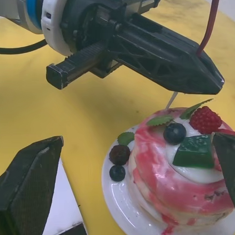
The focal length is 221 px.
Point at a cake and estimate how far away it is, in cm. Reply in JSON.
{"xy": [184, 160], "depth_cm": 13.2}
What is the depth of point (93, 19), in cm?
14.2
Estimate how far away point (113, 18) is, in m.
0.138
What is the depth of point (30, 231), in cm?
6.7
